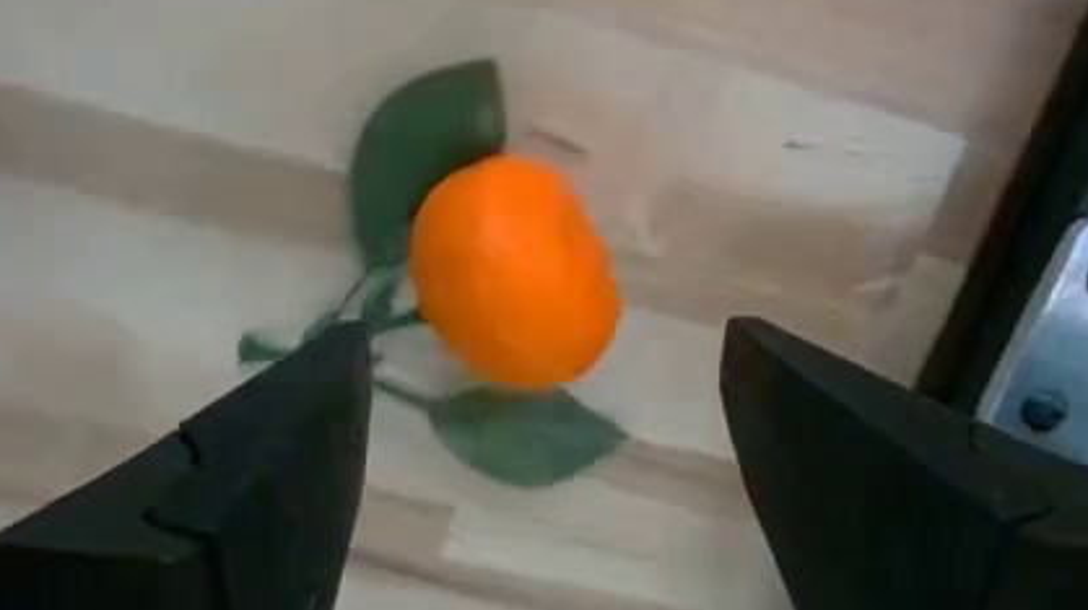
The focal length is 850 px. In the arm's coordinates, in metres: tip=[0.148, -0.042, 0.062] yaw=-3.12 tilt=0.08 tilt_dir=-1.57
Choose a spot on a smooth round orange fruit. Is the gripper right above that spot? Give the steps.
Smooth round orange fruit: at (510, 260)
Going straight down, the gripper lands at: (546, 263)
Error right in the picture ≈ -0.007 m
Error up in the picture ≈ 0.001 m
Picture right, in the arm's axes = (cos(yaw), sin(yaw)) = (cos(-3.12), sin(-3.12)) = (-1.000, -0.022)
Picture up, in the arm's axes = (-sin(yaw), cos(yaw)) = (0.022, -1.000)
Move = error right * picture right + error up * picture up = -0.007 * (-1.000, -0.022) + 0.001 * (0.022, -1.000) = (0.007, -0.001) m
Goal = tip + move = (0.148, -0.042) + (0.007, -0.001) = (0.155, -0.043) m
Length of the move = sqrt(0.007^2 + (-0.001)^2) = 0.007 m
Lined up (within 0.02 m)? 0.007 < 0.02, so yes
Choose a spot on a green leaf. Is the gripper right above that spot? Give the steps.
Green leaf: at (434, 131)
Going straight down, the gripper lands at: (546, 263)
Error right in the picture ≈ -0.022 m
Error up in the picture ≈ 0.018 m
Picture right, in the arm's axes = (cos(yaw), sin(yaw)) = (cos(-3.12), sin(-3.12)) = (-1.000, -0.022)
Picture up, in the arm's axes = (-sin(yaw), cos(yaw)) = (0.022, -1.000)
Move = error right * picture right + error up * picture up = -0.022 * (-1.000, -0.022) + 0.018 * (0.022, -1.000) = (0.022, -0.018) m
Goal = tip + move = (0.148, -0.042) + (0.022, -0.018) = (0.170, -0.060) m
Length of the move = sqrt(0.022^2 + (-0.018)^2) = 0.028 m
Lined up (within 0.02 m)? 0.028 >= 0.02, so no
